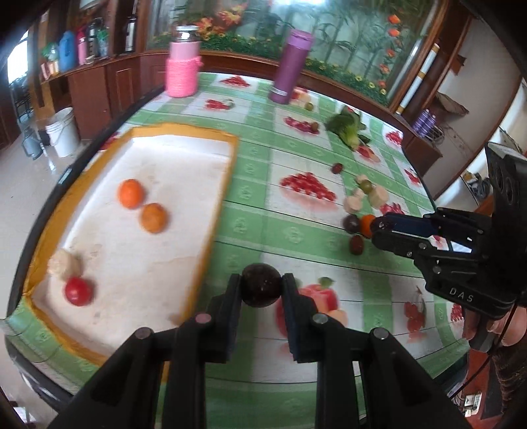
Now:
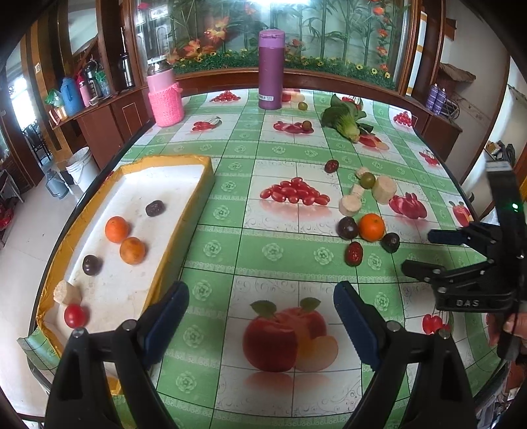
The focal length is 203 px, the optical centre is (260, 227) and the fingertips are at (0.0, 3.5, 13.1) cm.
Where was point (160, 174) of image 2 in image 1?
[176, 143]
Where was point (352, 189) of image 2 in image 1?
[355, 191]
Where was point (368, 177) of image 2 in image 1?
[366, 183]
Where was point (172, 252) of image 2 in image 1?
[212, 226]
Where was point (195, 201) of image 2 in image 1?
[227, 177]
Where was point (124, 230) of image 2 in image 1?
[140, 195]
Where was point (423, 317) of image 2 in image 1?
[404, 303]
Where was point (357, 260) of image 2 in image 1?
[359, 250]
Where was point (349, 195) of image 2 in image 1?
[352, 196]
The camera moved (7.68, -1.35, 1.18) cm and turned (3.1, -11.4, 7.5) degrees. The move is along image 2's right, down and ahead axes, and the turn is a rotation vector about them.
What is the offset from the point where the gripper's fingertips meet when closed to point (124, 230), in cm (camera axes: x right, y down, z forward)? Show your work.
Match in image 1: (140, 195)
Lens distortion: too large to triangulate
Estimated depth: about 21.6 cm
Right of the camera: about -17.2 cm
Down from the camera: about 0.5 cm
Offset = (right, down, depth) - fingertips = (-17.2, 0.5, 21.6) - (0.0, 3.5, 13.1) = (-17.2, -3.0, 8.5) cm
Would the fingertips close on that exact spot? no
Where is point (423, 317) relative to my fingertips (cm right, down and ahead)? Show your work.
Match in image 1: (404, 303)
Lens distortion: too large to triangulate
Estimated depth: about 16.3 cm
Right of the camera: about 19.2 cm
Down from the camera: about 10.6 cm
Offset = (right, down, depth) - fingertips = (19.2, 10.6, 16.3) - (0.0, 3.5, 13.1) = (19.2, 7.1, 3.2) cm
Would the fingertips close on that exact spot? no
